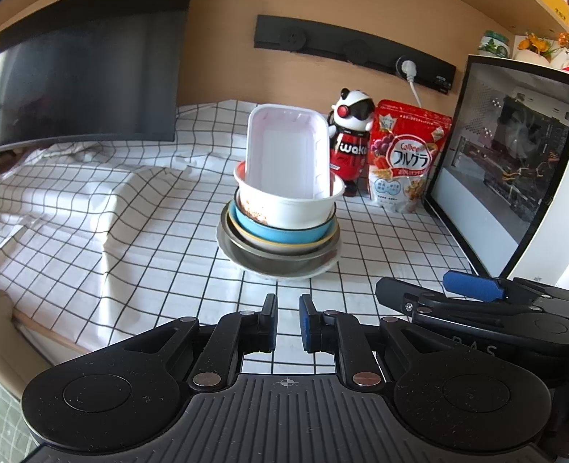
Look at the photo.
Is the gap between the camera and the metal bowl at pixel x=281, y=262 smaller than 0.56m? yep
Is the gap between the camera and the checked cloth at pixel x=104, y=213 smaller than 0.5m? yep
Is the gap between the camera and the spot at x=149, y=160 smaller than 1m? yep
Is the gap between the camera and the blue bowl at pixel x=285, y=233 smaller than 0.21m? nope
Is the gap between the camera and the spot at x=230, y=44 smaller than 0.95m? yep
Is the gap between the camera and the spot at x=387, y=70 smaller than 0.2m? nope
